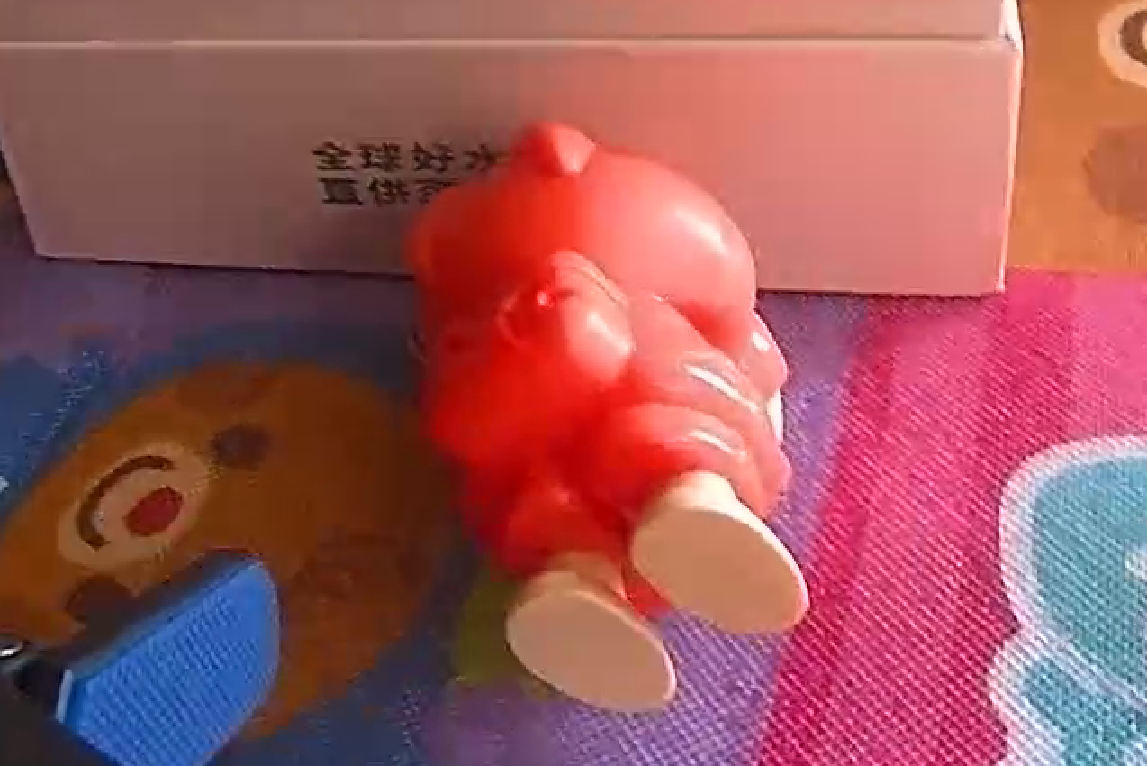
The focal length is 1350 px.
width (the red figure keychain) ... 0.05 meters
closer to viewer the pink box vs the red figure keychain ... the red figure keychain
